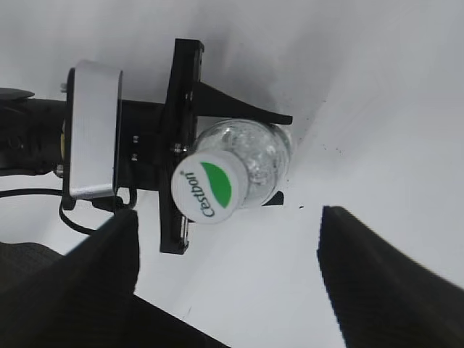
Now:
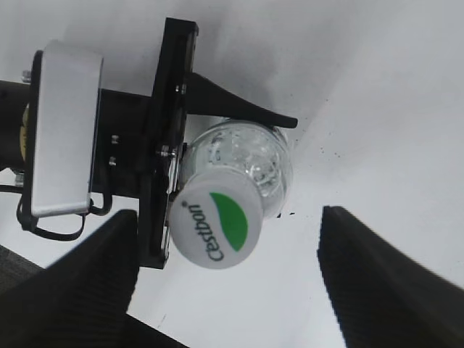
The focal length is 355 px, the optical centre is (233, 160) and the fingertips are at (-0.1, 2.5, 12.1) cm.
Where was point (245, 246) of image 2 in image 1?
[230, 204]
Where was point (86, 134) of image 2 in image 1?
[109, 127]
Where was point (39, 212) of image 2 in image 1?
[75, 193]
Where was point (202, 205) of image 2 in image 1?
[195, 173]
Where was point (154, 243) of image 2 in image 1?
[174, 231]
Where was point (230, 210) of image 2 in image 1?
[217, 175]
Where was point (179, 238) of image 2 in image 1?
[179, 201]
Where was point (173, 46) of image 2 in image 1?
[182, 61]
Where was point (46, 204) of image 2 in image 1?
[81, 185]
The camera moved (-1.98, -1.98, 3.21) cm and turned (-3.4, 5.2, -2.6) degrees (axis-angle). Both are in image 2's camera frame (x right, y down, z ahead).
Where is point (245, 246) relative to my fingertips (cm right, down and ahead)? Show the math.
Match in image 1: (230, 204)
Lens distortion: small
With the camera's turn undone = (230, 204) rotated by (3.4, -5.2, 2.6) degrees = (196, 182)
Parallax in y = 182 - 246 = -64 px
Pixels from centre = 182 - 160 = 22 px
Depth = (focal length × move down - pixels from centre × move ahead) / parallax = (355 × (-1.98) - 22 × 3.21) / (-64) = (-702.9 - 70.62) / (-64) = -773.52 / (-64) = 12.1 cm
Right of the camera = (x - centre x) × depth / focal length = (245 - 233) × 12.1 / 355 = 0.4 cm
Down from the camera = (y - centre y) × depth / focal length = (246 - 160) × 12.1 / 355 = 2.9 cm
From the fingertips = (right, down, depth) - fingertips = (0.4, 2.9, 12.1) - (-0.1, 2.5, 12.1) = (0.5, 0.4, 0.0) cm
Would the fingertips close on that exact spot? yes
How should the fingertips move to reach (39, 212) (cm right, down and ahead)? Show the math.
Match in image 1: (75, 193)
Lens distortion: small
With the camera's turn undone = (75, 193) rotated by (3.4, -5.2, 2.6) degrees = (34, 165)
Parallax in y = 165 - 212 = -47 px
Pixels from centre = 165 - 160 = 5 px
Depth = (focal length × move down - pixels from centre × move ahead) / parallax = (355 × (-1.98) - 5 × 3.21) / (-47) = (-702.9 - 16.05) / (-47) = -718.95 / (-47) = 15.3 cm
Right of the camera = (x - centre x) × depth / focal length = (39 - 233) × 15.3 / 355 = -8.4 cm
Down from the camera = (y - centre y) × depth / focal length = (212 - 160) × 15.3 / 355 = 2.2 cm
From the fingertips = (right, down, depth) - fingertips = (-8.4, 2.2, 15.3) - (-0.1, 2.5, 12.1) = (-8.3, -0.3, 3.2) cm
Would the fingertips close on that exact spot? no
